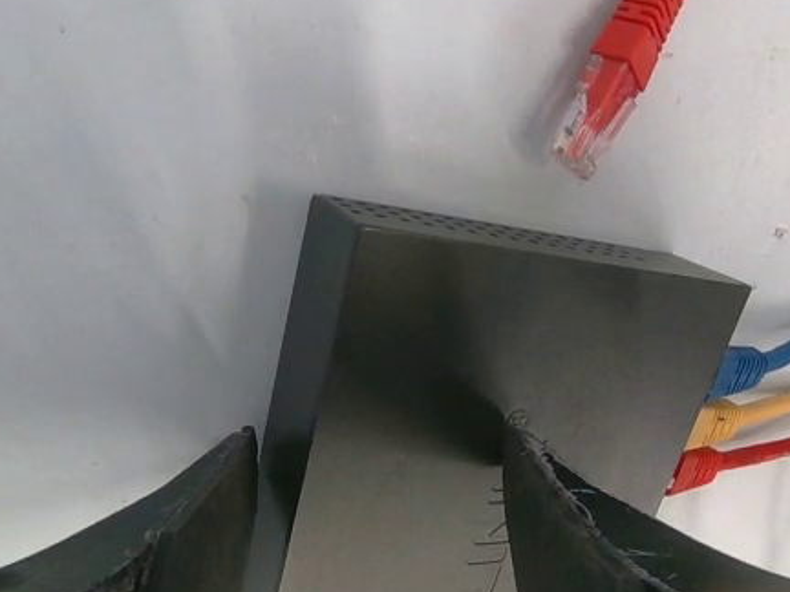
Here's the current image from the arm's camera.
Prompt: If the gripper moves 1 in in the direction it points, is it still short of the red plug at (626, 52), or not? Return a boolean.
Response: true

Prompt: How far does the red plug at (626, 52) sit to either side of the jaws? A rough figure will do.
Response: 2 in right

